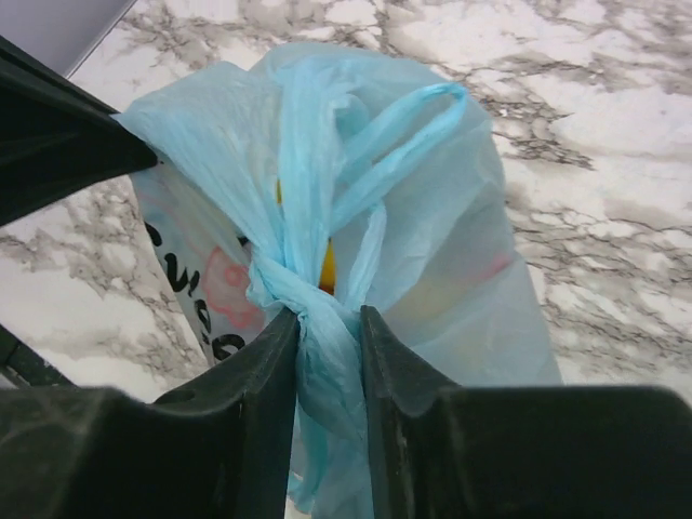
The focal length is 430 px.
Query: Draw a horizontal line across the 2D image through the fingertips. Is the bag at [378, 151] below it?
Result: no
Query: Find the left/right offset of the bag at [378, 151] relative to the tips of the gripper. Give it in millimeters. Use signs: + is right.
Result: +19
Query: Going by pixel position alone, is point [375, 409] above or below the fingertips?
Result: below
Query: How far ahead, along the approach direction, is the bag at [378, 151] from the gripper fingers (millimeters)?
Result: 62
